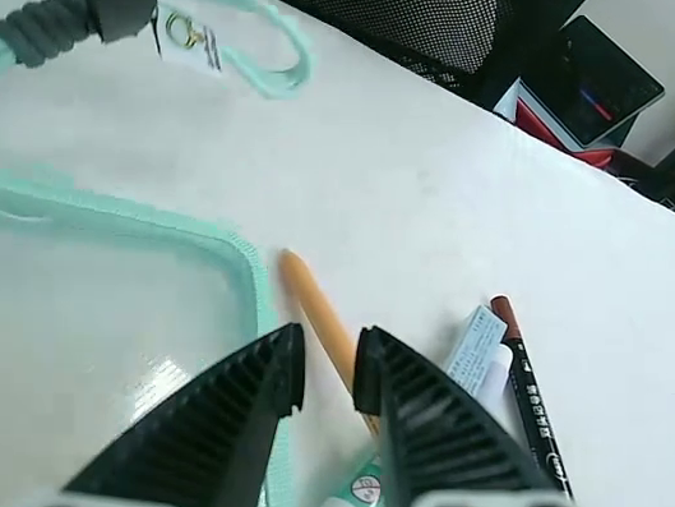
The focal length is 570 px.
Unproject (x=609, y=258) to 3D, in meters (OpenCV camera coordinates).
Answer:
(0.167, 0.003, 0.357)

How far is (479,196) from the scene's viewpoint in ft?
1.095

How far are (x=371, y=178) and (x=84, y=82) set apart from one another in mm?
143

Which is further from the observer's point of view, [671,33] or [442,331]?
[671,33]

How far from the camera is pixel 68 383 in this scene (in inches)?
7.29

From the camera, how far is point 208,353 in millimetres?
211

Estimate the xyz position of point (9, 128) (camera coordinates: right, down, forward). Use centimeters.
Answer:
(-12.8, -4.9, 22.4)

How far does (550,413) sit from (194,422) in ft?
0.669

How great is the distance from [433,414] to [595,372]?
221mm

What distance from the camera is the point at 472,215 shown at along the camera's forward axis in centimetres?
32.0

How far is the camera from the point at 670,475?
0.271 metres

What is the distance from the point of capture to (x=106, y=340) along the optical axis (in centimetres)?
19.8

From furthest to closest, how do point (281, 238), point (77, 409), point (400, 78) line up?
point (400, 78) > point (281, 238) > point (77, 409)

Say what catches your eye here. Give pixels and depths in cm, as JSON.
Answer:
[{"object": "brown pen", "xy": [530, 391], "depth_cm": 25.0}, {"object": "pencil", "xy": [317, 308], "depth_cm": 22.6}, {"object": "pale marker", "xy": [496, 374], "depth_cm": 24.6}]

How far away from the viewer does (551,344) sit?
0.942 ft

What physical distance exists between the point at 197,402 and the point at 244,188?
0.163m

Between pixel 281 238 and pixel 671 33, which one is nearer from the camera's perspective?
pixel 281 238

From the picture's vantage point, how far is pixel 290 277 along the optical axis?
239 mm
